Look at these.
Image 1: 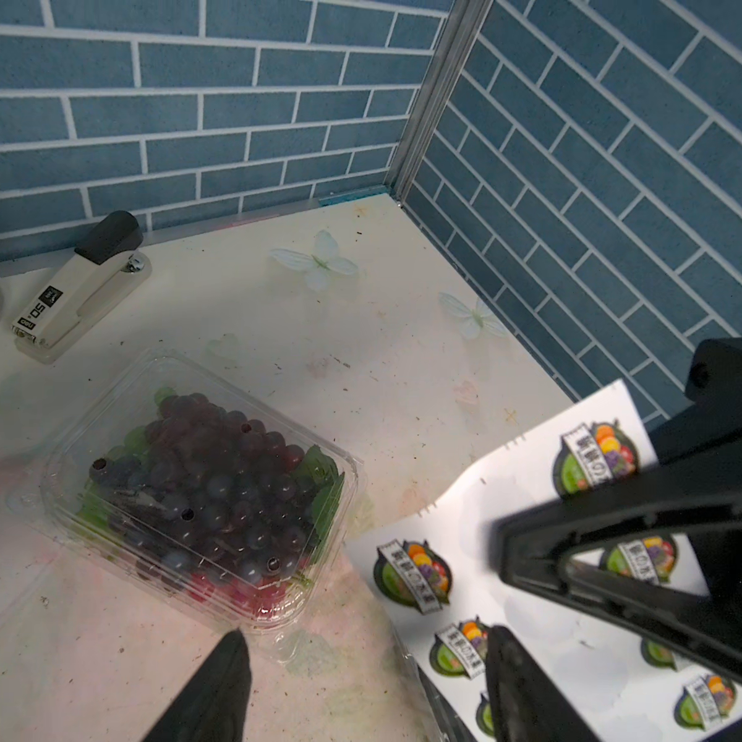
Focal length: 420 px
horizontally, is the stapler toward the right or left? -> Left
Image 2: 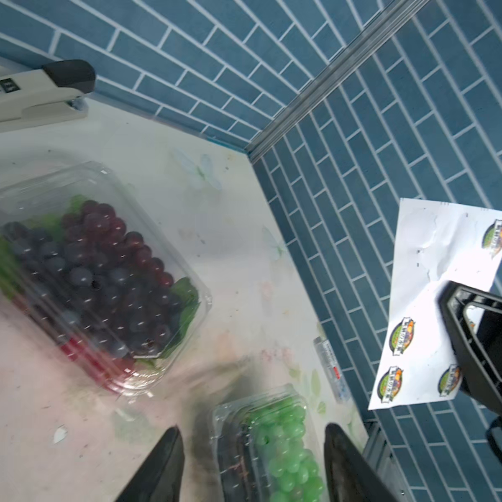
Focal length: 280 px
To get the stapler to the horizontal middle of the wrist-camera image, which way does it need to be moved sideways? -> Right
